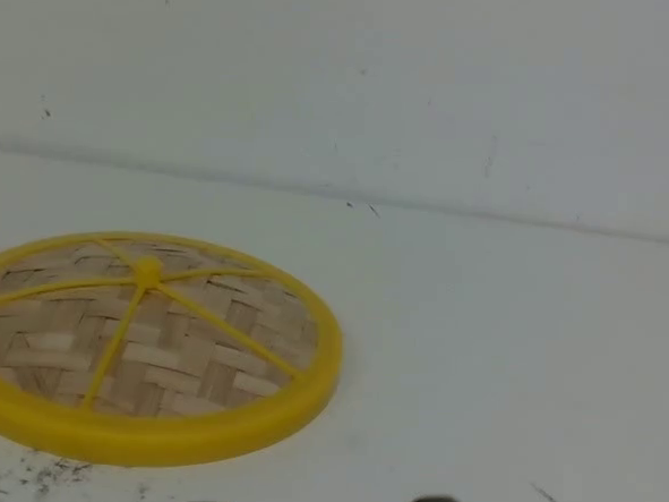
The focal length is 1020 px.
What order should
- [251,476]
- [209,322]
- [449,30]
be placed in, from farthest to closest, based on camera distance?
[449,30]
[209,322]
[251,476]

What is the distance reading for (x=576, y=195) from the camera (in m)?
0.813

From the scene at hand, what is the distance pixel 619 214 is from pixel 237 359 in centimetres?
40.8

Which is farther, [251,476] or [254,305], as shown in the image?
[254,305]

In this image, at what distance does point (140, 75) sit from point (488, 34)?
0.261m

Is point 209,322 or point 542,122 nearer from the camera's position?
point 209,322

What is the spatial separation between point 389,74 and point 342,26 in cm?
5.0

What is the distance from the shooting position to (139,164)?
81.7 cm

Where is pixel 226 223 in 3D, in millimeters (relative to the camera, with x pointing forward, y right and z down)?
(743, -78, -20)

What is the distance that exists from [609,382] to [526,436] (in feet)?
0.299

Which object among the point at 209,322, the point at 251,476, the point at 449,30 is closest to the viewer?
the point at 251,476

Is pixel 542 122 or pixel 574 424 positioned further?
pixel 542 122

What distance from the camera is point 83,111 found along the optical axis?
80.1 cm

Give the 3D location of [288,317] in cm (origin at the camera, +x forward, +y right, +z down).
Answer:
(57.9, -2.6, 3.8)

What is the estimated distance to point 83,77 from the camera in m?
0.791

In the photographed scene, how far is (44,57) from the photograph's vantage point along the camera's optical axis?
2.574ft

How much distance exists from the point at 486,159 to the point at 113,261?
13.25 inches

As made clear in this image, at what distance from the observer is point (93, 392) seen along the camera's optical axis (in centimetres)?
48.6

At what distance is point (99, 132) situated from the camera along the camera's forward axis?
2.650 ft

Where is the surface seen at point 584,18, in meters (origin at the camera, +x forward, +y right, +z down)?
(0.756, 0.177, -0.165)

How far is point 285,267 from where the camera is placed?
692mm

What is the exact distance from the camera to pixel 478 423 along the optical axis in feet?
1.801

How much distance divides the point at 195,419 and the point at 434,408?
142 mm
